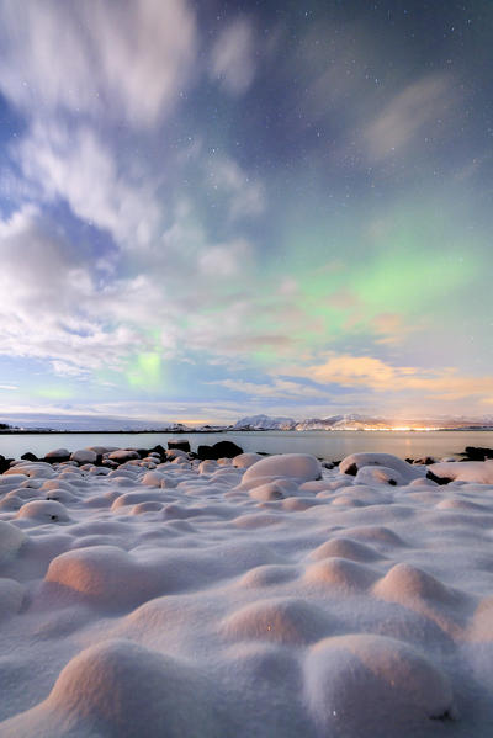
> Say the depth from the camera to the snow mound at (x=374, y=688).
176.2 cm
